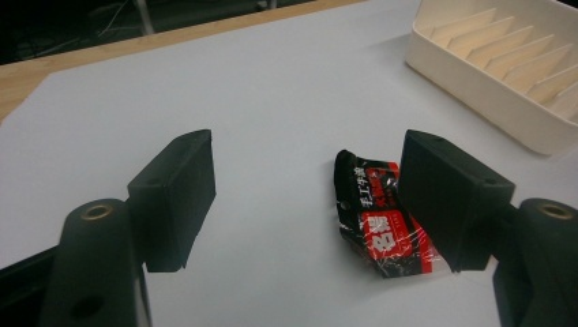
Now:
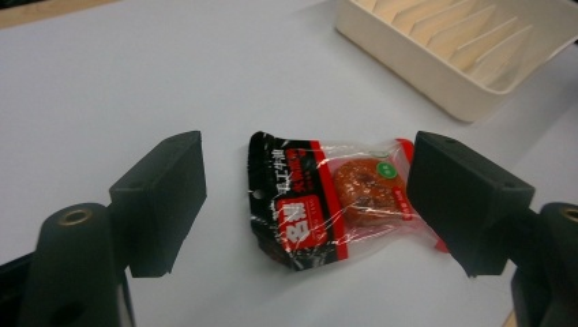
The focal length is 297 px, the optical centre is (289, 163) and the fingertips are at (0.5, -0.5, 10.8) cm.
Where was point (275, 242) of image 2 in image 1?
[363, 249]
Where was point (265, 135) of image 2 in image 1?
[348, 154]
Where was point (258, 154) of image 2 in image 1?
[343, 170]
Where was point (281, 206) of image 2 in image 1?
[366, 218]
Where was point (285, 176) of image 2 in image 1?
[367, 191]
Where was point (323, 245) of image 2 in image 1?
[409, 257]
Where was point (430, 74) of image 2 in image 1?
[505, 106]
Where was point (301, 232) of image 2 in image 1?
[387, 242]
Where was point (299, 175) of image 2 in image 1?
[380, 191]
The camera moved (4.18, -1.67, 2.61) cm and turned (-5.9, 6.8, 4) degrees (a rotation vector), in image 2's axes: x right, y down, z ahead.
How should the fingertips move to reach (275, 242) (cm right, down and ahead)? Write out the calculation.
In image 1: (363, 249)
Lens distortion: small
With the camera's turn undone = (363, 249) rotated by (5.9, -6.8, -4) degrees = (330, 211)
Disparity in x = 330 − 275 = 55 px
Pixels from centre = 330 − 289 = 41 px
Depth = (focal length × move right − pixels from centre × move ahead) / disparity = (297 × 4.18 − 41 × 2.61) / 55 = (1241.46 − 107.01) / 55 = 1134.45 / 55 = 20.6 cm
Right of the camera = (x − centre x) × depth / focal length = (275 − 289) × 20.6 / 297 = -1.0 cm
Down from the camera = (y − centre y) × depth / focal length = (242 − 163) × 20.6 / 297 = 5.5 cm
Offset = (right, down, depth) − fingertips = (-1.0, 5.5, 20.6) − (0.5, -0.5, 10.8) = (-1.5, 6.0, 9.8) cm
Between the fingers? no
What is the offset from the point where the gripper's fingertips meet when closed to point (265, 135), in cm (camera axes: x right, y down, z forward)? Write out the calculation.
In image 1: (348, 154)
Lens distortion: small
With the camera's turn undone = (348, 154) rotated by (5.9, -6.8, -4) degrees = (311, 121)
Disparity in x = 311 − 265 = 46 px
Pixels from centre = 311 − 289 = 22 px
Depth = (focal length × move right − pixels from centre × move ahead) / disparity = (297 × 4.18 − 22 × 2.61) / 46 = (1241.46 − 57.42) / 46 = 1184.04 / 46 = 25.7 cm
Right of the camera = (x − centre x) × depth / focal length = (265 − 289) × 25.7 / 297 = -2.1 cm
Down from the camera = (y − centre y) × depth / focal length = (135 − 163) × 25.7 / 297 = -2.4 cm
Offset = (right, down, depth) − fingertips = (-2.1, -2.4, 25.7) − (0.5, -0.5, 10.8) = (-2.6, -1.9, 14.9) cm
Between the fingers? no
